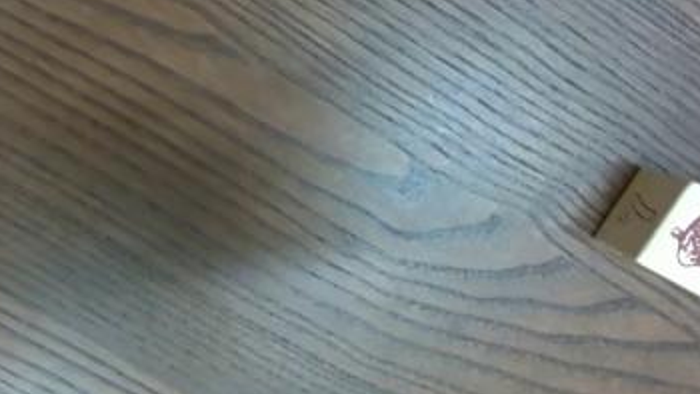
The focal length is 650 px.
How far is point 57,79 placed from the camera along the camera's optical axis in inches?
8.46

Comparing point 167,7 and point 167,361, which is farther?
point 167,361

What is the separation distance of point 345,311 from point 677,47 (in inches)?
5.80

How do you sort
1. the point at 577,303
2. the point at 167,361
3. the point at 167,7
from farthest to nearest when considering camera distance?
1. the point at 577,303
2. the point at 167,361
3. the point at 167,7

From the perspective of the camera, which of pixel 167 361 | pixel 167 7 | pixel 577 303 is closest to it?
pixel 167 7

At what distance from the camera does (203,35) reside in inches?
8.67

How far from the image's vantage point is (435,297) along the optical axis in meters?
0.251

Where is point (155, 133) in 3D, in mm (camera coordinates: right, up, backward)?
(-69, 23, -224)

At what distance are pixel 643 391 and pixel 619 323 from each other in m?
0.031

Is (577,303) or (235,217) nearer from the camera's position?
(235,217)

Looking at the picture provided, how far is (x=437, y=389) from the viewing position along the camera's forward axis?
259 mm

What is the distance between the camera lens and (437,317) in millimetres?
253

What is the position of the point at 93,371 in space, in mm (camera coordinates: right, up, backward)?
(-99, -67, -236)

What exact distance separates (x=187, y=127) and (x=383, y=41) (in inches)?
2.91

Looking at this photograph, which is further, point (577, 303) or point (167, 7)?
point (577, 303)

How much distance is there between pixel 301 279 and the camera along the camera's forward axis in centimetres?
24.2

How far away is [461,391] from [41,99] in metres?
0.192

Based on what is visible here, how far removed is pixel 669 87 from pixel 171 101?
17.4cm

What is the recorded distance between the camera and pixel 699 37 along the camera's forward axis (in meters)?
0.247

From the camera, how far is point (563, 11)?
0.238 meters

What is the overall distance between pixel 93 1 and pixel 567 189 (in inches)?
7.09

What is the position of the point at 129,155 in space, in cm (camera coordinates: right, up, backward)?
(-7.9, 1.5, -22.4)

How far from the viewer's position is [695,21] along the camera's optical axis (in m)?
0.246
